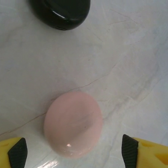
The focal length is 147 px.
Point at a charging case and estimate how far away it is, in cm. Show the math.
Location: (73, 128)
Opposite edges: (62, 154), (84, 92)
Size in pixels = sqrt((84 - 62)^2 + (154 - 92)^2) = 66 px
Physical size ≈ 5.0 cm
Distance = focal length * physical size / size in pixels = 147 * 5.0 / 66 = 11.1 cm
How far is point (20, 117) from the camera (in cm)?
9.8
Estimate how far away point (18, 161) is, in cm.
7.9
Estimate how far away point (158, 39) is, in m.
0.23
